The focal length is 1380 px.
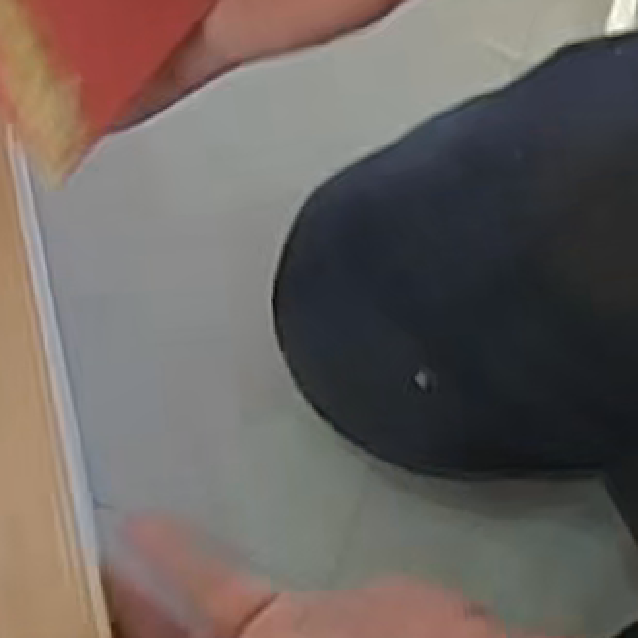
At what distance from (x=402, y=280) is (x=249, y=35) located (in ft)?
0.573

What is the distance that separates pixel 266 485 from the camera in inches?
29.41

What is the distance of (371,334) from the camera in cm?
59.6

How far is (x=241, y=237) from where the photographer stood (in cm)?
75.1

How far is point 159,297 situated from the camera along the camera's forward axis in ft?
2.461

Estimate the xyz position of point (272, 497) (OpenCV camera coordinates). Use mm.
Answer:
(-25, 93, 746)

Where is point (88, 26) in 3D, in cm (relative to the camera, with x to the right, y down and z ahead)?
(-7.2, -9.1, 42.1)

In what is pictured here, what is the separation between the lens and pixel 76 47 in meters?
0.420

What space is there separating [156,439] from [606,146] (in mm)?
319

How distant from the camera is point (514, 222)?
21.58 inches

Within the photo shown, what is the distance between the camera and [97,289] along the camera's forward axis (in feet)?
2.451

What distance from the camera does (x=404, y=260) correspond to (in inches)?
22.89

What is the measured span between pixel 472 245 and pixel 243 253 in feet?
0.716

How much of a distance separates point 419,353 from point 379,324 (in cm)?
2.3

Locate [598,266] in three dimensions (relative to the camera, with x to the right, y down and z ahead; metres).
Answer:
(0.105, -0.020, 0.524)

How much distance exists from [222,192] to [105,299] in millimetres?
85

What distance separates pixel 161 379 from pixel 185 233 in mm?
79

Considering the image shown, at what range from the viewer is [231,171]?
2.435 ft
